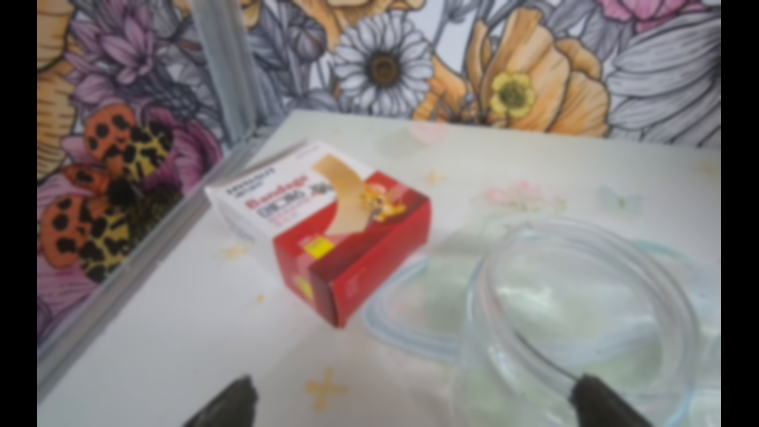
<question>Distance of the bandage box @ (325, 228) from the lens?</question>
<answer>227 mm.</answer>
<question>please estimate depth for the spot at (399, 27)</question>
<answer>373 mm.</answer>
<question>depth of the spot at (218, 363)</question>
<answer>210 mm.</answer>
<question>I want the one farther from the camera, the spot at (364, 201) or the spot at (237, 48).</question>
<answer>The spot at (237, 48).</answer>
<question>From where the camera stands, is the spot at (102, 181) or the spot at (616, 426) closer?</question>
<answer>The spot at (616, 426).</answer>
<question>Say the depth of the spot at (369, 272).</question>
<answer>219 mm.</answer>
